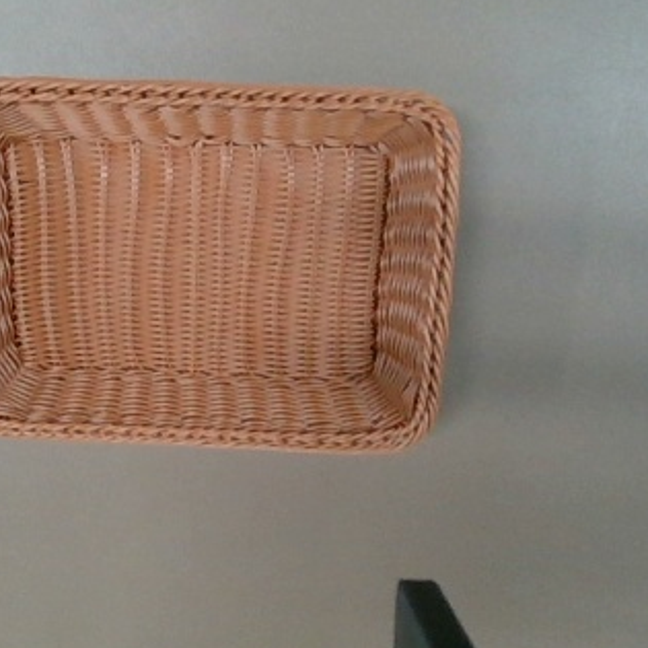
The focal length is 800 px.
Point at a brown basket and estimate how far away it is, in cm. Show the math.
Position in the image: (180, 262)
Opposite edges: (183, 440), (197, 85)
Apparent size = sqrt((197 - 183)^2 + (440 - 85)^2) = 355 px
Actual size: about 24.1 cm
Distance from the camera = focal length * actual size / apparent size = 800 * 24.1 / 355 = 54.3 cm
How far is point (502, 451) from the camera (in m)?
0.624
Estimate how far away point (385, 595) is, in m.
0.656
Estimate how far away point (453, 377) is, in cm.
61.1
